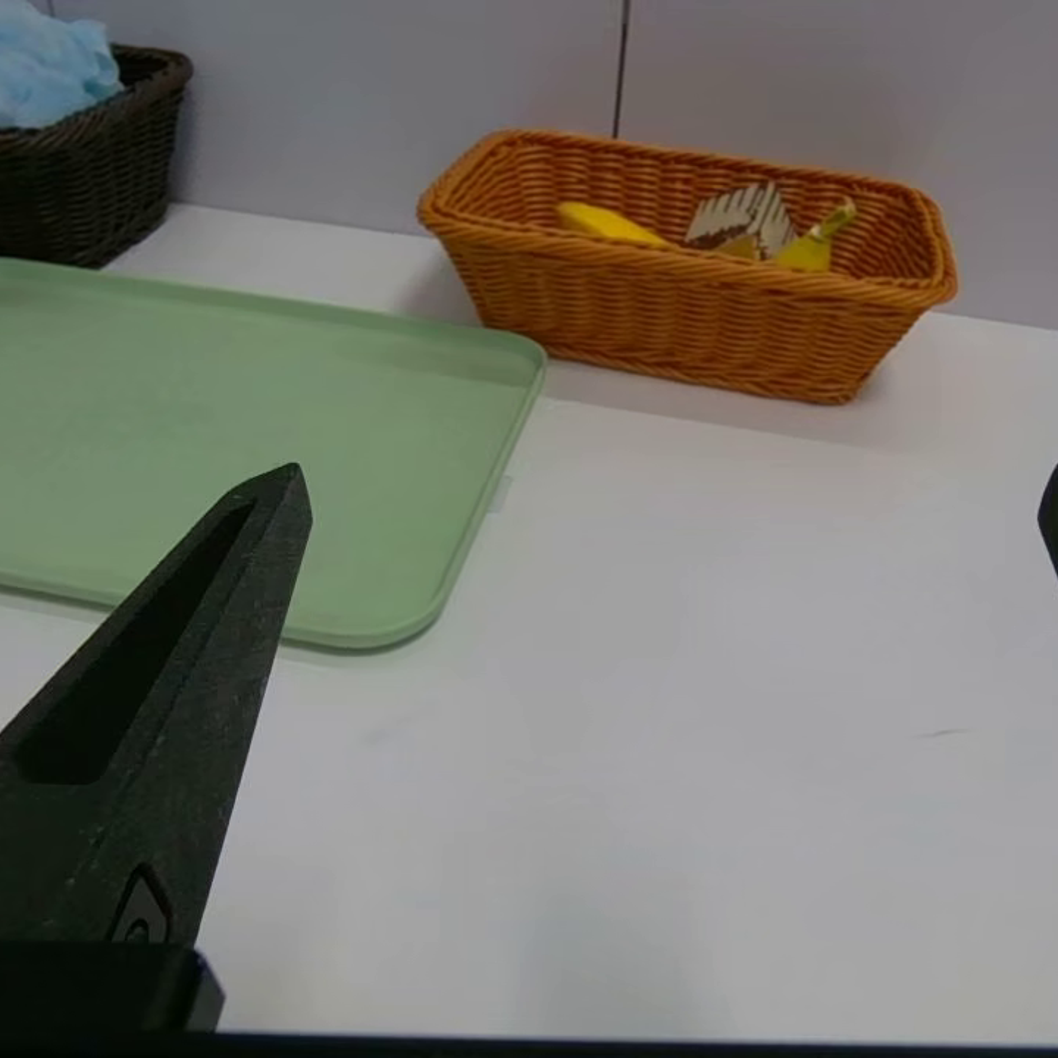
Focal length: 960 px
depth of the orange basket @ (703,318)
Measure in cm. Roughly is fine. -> From the lens, the orange basket @ (703,318) is about 52 cm away.
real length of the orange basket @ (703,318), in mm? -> Along its longest axis, the orange basket @ (703,318) measures 260 mm.
